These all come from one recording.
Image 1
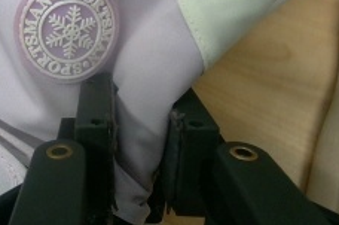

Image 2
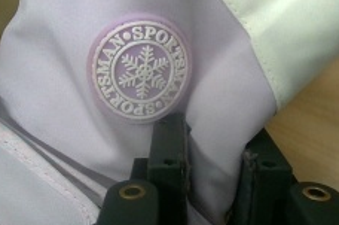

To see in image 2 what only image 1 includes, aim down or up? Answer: down
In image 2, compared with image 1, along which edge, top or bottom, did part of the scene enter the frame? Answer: top
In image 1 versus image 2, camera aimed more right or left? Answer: right
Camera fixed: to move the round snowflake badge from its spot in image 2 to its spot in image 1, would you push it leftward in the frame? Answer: yes
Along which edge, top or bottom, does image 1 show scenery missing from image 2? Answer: bottom
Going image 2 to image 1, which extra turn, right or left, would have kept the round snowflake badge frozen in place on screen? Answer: left
